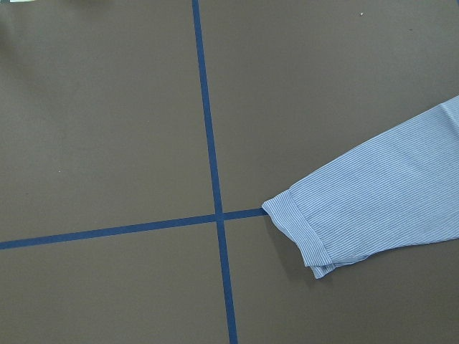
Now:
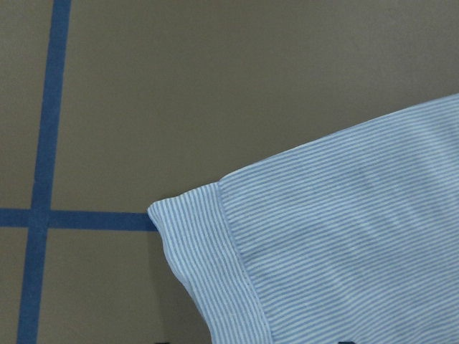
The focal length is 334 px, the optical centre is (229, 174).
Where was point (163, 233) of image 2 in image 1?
[270, 214]
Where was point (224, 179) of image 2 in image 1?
[291, 187]
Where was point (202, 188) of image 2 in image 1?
[282, 193]
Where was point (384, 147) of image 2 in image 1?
[360, 159]
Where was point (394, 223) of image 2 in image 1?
[372, 193]
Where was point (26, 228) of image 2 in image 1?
[215, 222]
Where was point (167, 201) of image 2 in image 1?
[269, 200]
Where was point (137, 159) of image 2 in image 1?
[252, 186]
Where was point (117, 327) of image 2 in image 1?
[259, 255]
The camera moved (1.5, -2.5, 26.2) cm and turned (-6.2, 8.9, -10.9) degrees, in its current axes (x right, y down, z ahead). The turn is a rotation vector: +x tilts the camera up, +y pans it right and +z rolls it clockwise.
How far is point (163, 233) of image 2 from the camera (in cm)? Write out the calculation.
Same point in image 1: (270, 214)
Lens distortion: small
With the camera's turn undone = (270, 214) rotated by (6.2, -8.9, 10.9) degrees = (213, 180)
Parallax in y = 180 − 233 = -53 px
Pixels from centre = 180 − 174 = 6 px
Depth = (focal length × move down − pixels from centre × move ahead) / parallax = (334 × (-2.5) − 6 × 26.2) / (-53) = (-835 − 157.2) / (-53) = -992.2 / (-53) = 18.7 cm
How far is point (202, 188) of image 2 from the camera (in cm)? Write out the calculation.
Same point in image 1: (282, 193)
Lens distortion: small
With the camera's turn undone = (282, 193) rotated by (6.2, -8.9, 10.9) degrees = (229, 162)
Parallax in x = 229 − 202 = 27 px
Pixels from centre = 229 − 229 = 0 px
Depth = (focal length × move right − pixels from centre × move ahead) / parallax = (334 × 1.5 − 0 × 26.2) / 27 = (501 − 0) / 27 = 501 / 27 = 18.6 cm
